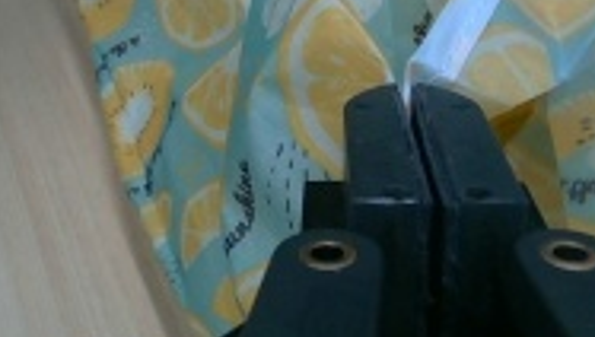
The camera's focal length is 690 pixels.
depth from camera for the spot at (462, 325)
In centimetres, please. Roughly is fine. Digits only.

8

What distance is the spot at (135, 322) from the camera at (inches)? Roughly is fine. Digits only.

10

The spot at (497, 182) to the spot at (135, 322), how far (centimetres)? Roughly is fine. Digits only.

20

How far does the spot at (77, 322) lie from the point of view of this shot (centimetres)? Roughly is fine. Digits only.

26

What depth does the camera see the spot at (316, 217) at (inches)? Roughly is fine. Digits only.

4

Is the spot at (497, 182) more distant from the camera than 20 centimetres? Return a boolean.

False

